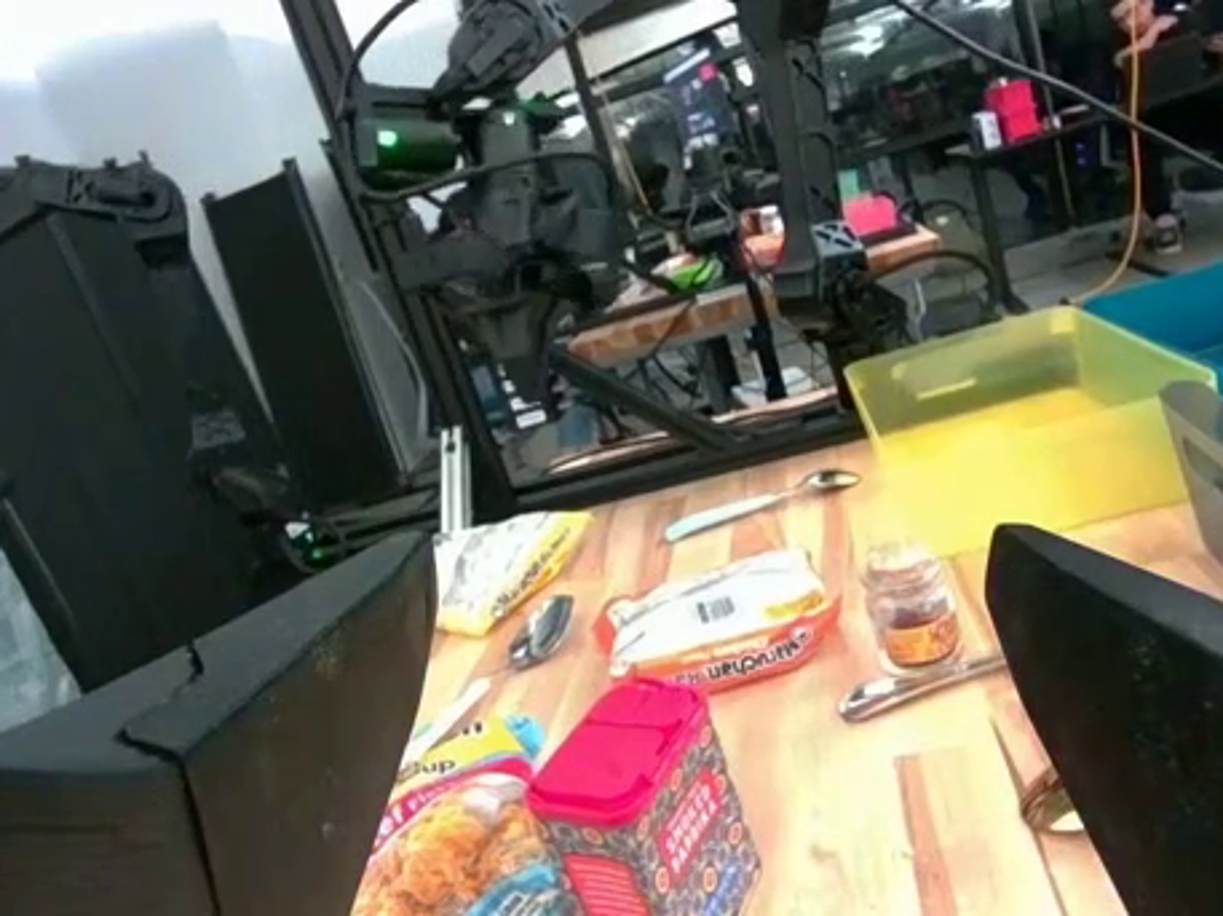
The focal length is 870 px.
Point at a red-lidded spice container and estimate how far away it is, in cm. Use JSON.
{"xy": [635, 799], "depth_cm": 27.8}
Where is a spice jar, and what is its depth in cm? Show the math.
Pixel: (908, 595)
Edges: (894, 544), (928, 666)
Size in the image = √((928 - 894)² + (666 - 544)²) = 127 px
Physical size ≈ 5.9 cm
Depth = focal length · physical size / size in the image = 870 · 5.9 / 127 = 40.4 cm
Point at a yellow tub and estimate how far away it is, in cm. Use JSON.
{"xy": [1010, 411], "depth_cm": 69.6}
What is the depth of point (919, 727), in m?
0.387
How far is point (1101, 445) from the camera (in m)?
0.483
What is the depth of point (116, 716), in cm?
6.1
